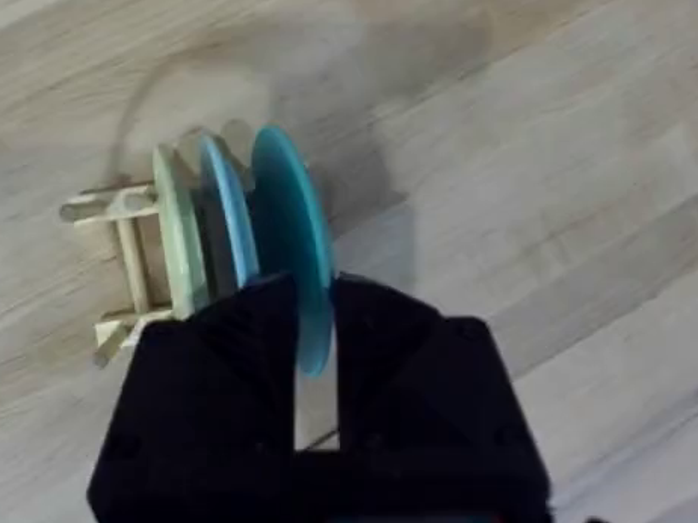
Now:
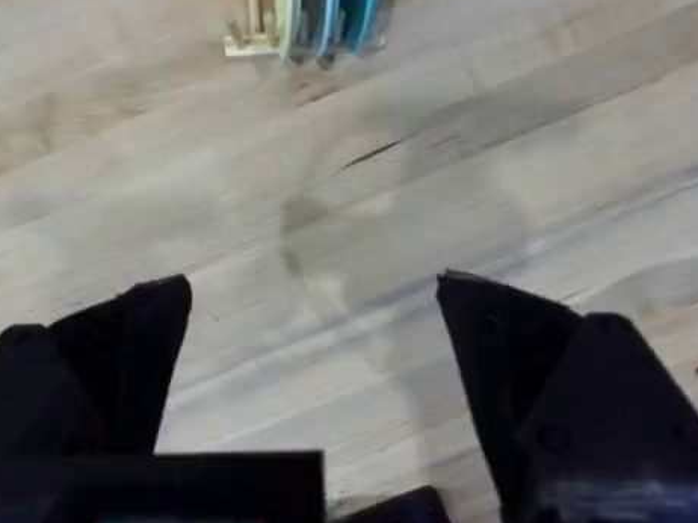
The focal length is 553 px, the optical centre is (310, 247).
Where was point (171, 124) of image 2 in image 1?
[26, 446]
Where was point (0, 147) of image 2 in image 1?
out of view
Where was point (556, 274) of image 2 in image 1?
out of view
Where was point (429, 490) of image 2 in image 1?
out of view
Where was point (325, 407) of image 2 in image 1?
out of view
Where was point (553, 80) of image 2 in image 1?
[542, 311]
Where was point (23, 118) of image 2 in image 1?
out of view
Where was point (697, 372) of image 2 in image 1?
out of view
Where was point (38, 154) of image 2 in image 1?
out of view
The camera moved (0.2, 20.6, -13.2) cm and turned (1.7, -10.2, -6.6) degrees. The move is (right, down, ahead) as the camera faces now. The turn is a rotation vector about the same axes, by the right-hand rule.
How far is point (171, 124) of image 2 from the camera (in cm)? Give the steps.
Same point in image 1: (26, 446)
Lens distortion: small
Corrected for the turn = (26, 446) rotated by (-1.7, 10.2, 6.6) degrees = (119, 423)
Parallax in y = 423 - 124 = 299 px
Pixels from centre = 423 - 247 = 176 px
Depth = (focal length * move down - pixels from centre * move ahead) / parallax = (553 * 20.6 - 176 * (-13.2)) / 299 = (11391.8 - (-2323.2)) / 299 = 13715 / 299 = 45.9 cm
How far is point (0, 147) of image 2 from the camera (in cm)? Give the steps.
Same point in image 1: out of view, so can't triangulate
Depth ≈ 46.2 cm
